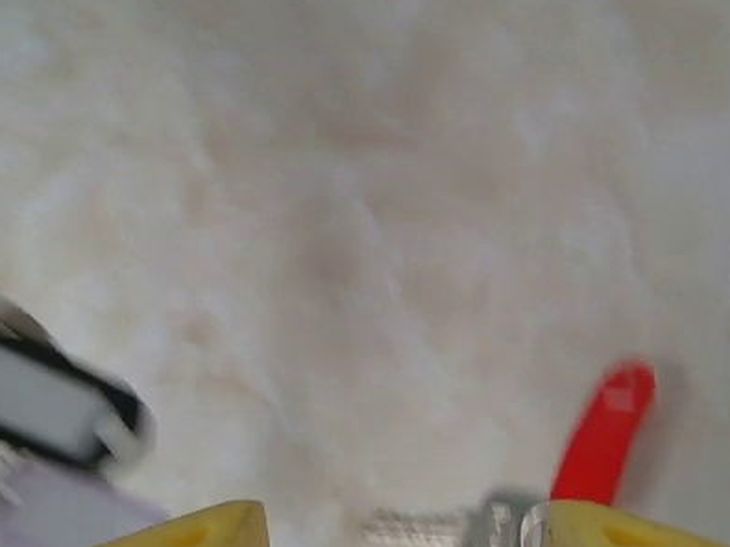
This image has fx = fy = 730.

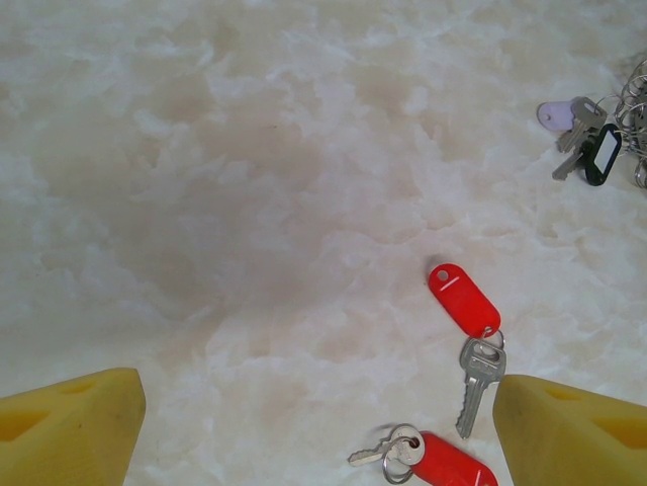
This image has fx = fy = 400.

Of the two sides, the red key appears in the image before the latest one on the right.
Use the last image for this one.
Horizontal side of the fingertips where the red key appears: right
